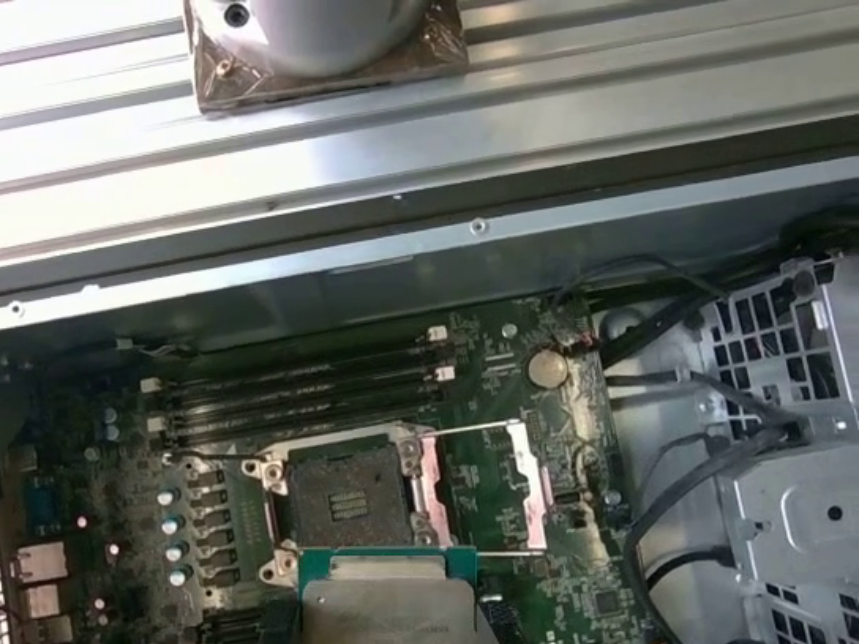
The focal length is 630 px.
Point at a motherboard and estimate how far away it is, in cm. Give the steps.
Pixel: (176, 477)
Edges: (23, 532), (623, 492)
Size in the image = √((623 − 23)² + (532 − 492)²) = 601 px
Physical size ≈ 30.5 cm
Depth = focal length × physical size ÷ size in the image = 630 × 30.5 ÷ 601 = 32.0 cm
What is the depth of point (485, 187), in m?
0.183
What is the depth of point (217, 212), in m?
0.358
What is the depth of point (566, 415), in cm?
32.6
